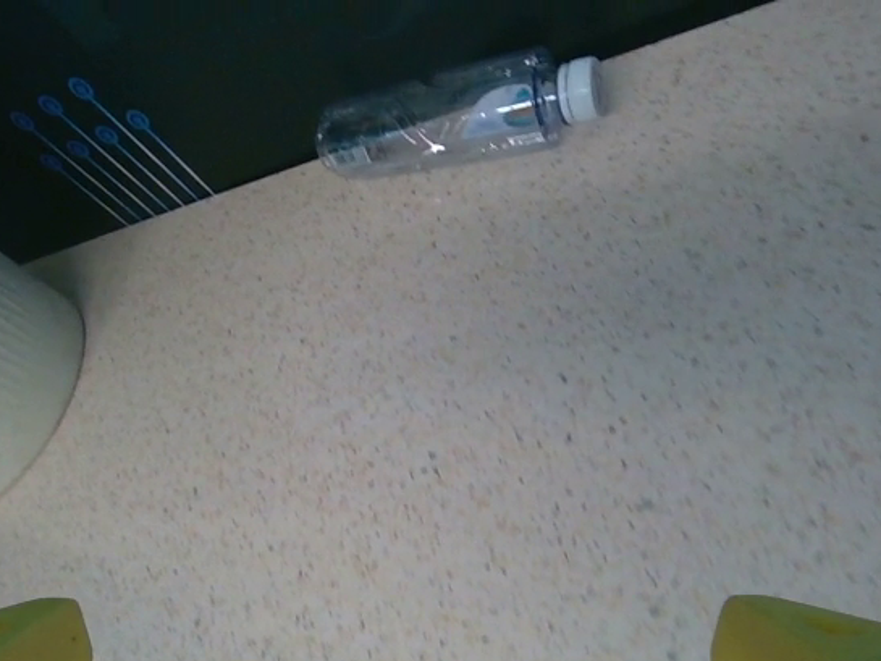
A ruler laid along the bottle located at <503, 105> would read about 18.1 cm.
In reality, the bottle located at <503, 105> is 5.2 cm wide.
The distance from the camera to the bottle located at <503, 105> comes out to 35.8 cm.
